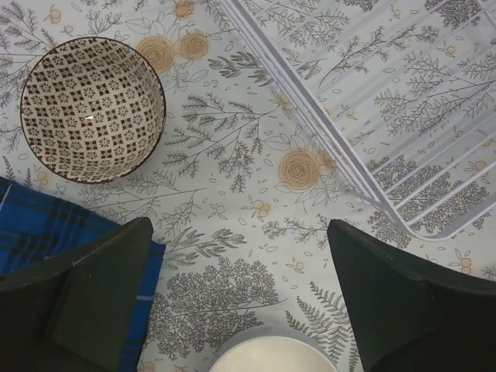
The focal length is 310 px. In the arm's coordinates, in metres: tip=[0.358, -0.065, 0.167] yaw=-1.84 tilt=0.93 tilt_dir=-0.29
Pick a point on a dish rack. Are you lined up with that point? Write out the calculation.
Dish rack: at (412, 164)
Where the gripper would land if lowered vertically: (238, 215)
Gap right in the image ~ 0.171 m
Gap up in the image ~ 0.049 m
Image right, in the arm's axes = (cos(yaw), sin(yaw)) = (cos(-1.84), sin(-1.84)) = (-0.266, -0.964)
Image up, in the arm's axes = (-sin(yaw), cos(yaw)) = (0.964, -0.266)
Move = gap right * image right + gap up * image up = 0.171 * (-0.266, -0.964) + 0.049 * (0.964, -0.266) = (0.002, -0.178) m
New position = tip + move = (0.358, -0.065) + (0.002, -0.178) = (0.360, -0.243) m
Distance to move = sqrt(0.002**2 + (-0.178)**2) = 0.178 m
Lined up (within 0.02 m)? 0.178 >= 0.02, so no
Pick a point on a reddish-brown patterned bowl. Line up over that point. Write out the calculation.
Reddish-brown patterned bowl: at (94, 100)
Where the gripper would land if lowered vertically: (238, 215)
Gap right in the image ~ -0.137 m
Gap up in the image ~ 0.109 m
Image right, in the arm's axes = (cos(yaw), sin(yaw)) = (cos(-1.84), sin(-1.84)) = (-0.266, -0.964)
Image up, in the arm's axes = (-sin(yaw), cos(yaw)) = (0.964, -0.266)
Move = gap right * image right + gap up * image up = -0.137 * (-0.266, -0.964) + 0.109 * (0.964, -0.266) = (0.142, 0.103) m
New position = tip + move = (0.358, -0.065) + (0.142, 0.103) = (0.500, 0.038) m
Distance to move = sqrt(0.142**2 + 0.103**2) = 0.175 m
Lined up before moving (within 0.02 m)? 0.175 >= 0.02, so no
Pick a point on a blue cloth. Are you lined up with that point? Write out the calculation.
Blue cloth: at (42, 225)
Where the gripper would land if lowered vertically: (238, 215)
Gap right in the image ~ -0.184 m
Gap up in the image ~ -0.009 m
Image right, in the arm's axes = (cos(yaw), sin(yaw)) = (cos(-1.84), sin(-1.84)) = (-0.266, -0.964)
Image up, in the arm's axes = (-sin(yaw), cos(yaw)) = (0.964, -0.266)
Move = gap right * image right + gap up * image up = -0.184 * (-0.266, -0.964) + (-0.009) * (0.964, -0.266) = (0.040, 0.180) m
New position = tip + move = (0.358, -0.065) + (0.040, 0.180) = (0.398, 0.115) m
Distance to move = sqrt(0.040**2 + 0.180**2) = 0.184 m
Lined up (within 0.02 m)? 0.184 >= 0.02, so no
